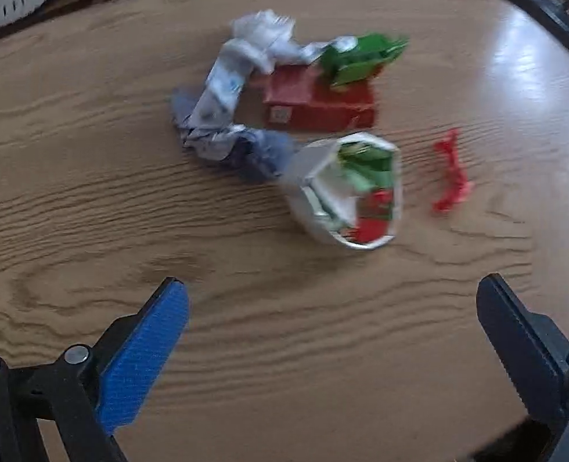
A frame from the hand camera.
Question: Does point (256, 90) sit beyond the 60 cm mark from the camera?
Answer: No

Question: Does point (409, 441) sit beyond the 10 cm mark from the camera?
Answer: Yes

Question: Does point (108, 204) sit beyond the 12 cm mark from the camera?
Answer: Yes

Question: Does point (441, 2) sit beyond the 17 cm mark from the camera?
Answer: Yes

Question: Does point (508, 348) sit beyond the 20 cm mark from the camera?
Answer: No

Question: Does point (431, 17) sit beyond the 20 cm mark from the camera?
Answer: Yes

